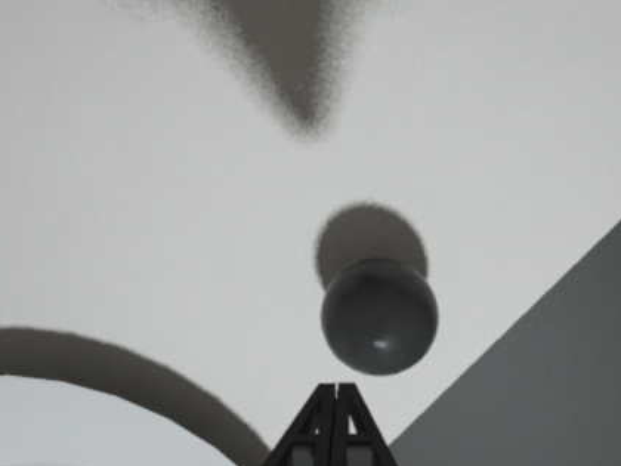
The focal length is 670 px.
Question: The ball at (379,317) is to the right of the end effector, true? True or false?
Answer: True.

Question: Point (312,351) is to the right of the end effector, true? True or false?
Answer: False.

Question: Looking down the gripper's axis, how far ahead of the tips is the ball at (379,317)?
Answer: 0.052 m.

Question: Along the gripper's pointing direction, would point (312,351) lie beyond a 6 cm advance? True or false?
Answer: True.

